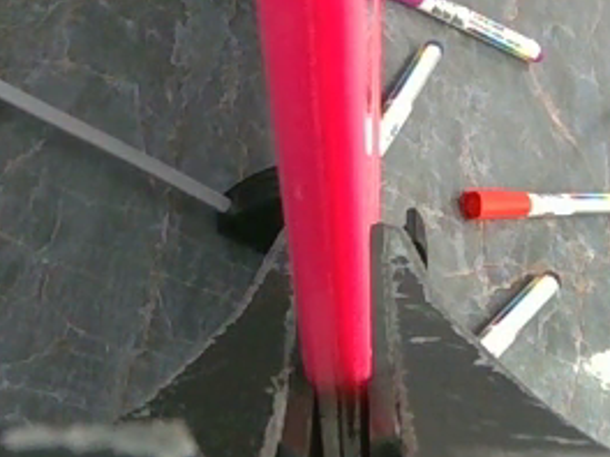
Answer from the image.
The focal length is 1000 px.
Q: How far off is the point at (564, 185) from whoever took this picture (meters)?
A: 0.484 m
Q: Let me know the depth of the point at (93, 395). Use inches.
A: 9.9 in
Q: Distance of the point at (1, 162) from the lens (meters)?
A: 0.262 m
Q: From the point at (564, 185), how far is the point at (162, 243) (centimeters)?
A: 25.8 cm
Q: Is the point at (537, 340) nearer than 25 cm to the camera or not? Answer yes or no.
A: No
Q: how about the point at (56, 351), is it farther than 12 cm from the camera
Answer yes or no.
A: Yes
